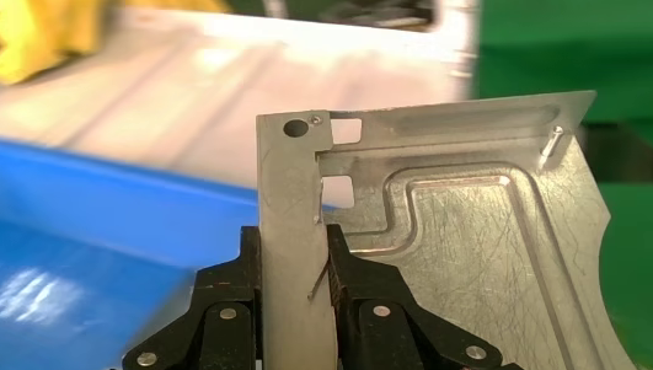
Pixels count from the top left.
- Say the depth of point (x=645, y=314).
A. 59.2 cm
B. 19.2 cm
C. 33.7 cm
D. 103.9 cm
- A
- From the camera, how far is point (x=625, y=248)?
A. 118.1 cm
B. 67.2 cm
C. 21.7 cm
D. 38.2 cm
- B
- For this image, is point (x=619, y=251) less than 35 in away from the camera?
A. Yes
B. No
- A
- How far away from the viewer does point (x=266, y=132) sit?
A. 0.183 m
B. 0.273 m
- A
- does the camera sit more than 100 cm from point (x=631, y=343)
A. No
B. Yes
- A
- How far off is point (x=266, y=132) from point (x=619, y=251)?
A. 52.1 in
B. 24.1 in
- B
